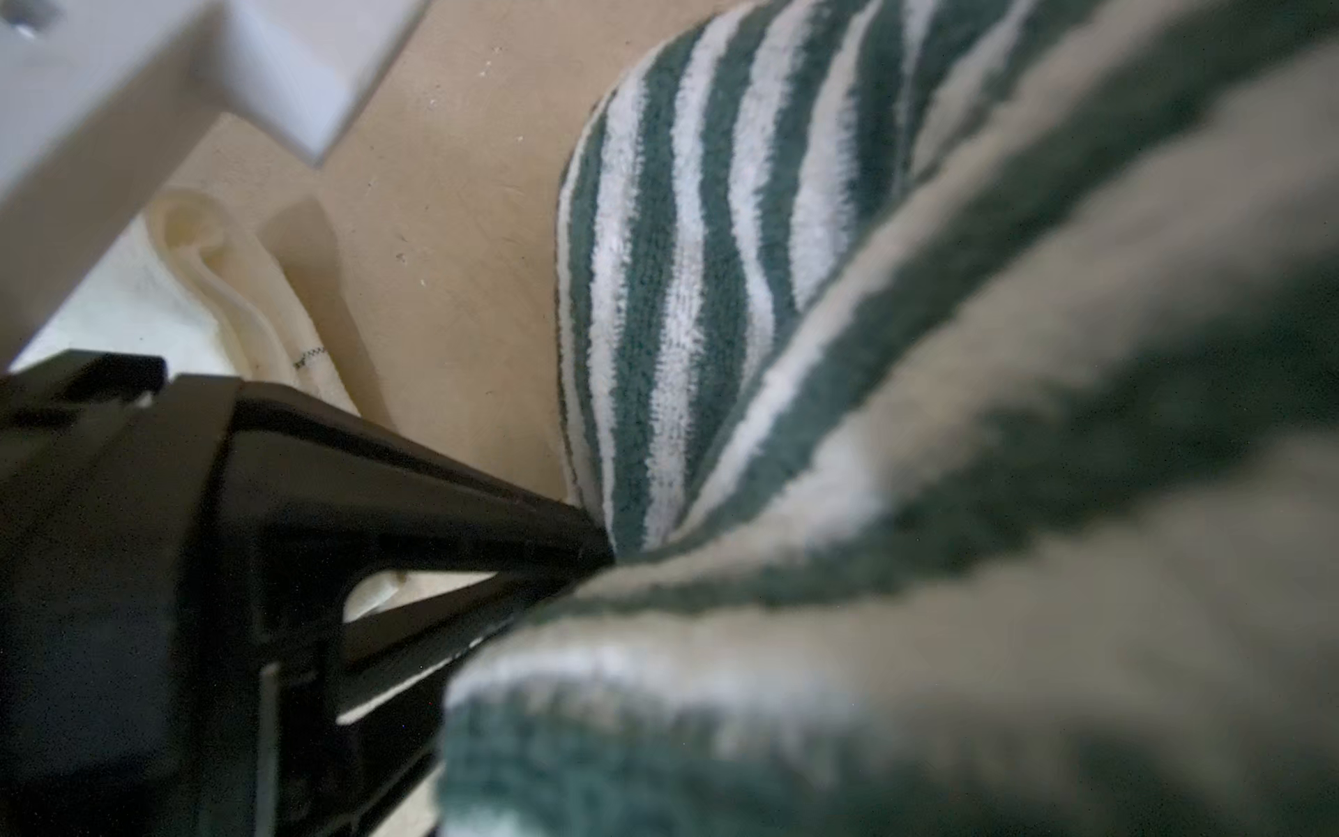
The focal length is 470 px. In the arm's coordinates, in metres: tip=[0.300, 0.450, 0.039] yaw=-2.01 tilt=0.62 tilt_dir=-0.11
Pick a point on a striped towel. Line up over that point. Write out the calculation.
Striped towel: pixel (673, 303)
Spot straight below the gripper: (690, 645)
Gap right in the picture ≈ 0.005 m (measured in the arm's xy plane; from this camera angle, the point appears left of the landing spot)
Gap up in the picture ≈ 0.067 m
Picture right, in the arm's axes = (cos(yaw), sin(yaw)) = (cos(-2.01), sin(-2.01)) = (-0.425, -0.905)
Picture up, in the arm's axes = (-sin(yaw), cos(yaw)) = (0.905, -0.425)
Move = gap right * picture right + gap up * picture up = 0.005 * (-0.425, -0.905) + 0.067 * (0.905, -0.425) = (0.059, -0.033) m
Target = tip + move = (0.300, 0.450) + (0.059, -0.033) = (0.359, 0.417) m
Distance to move = sqrt(0.059^2 + (-0.033)^2) = 0.068 m
Lined up before moving (within 0.02 m)? 0.068 >= 0.02, so no
